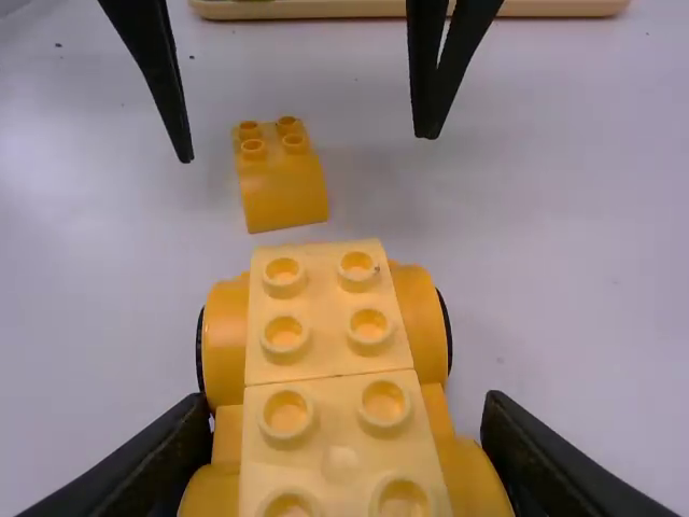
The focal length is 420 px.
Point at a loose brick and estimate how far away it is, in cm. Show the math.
Pixel: (282, 194)
Edge pixels: (239, 179), (319, 165)
Apparent span = sqrt((319 - 239)**2 + (179 - 165)**2) = 81 px
True span ~ 3.1 cm
Depth = focal length * true span / apparent span = 420 * 3.1 / 81 = 16.1 cm
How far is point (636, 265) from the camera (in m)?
0.149
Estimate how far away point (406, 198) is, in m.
0.175
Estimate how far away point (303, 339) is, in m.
0.081
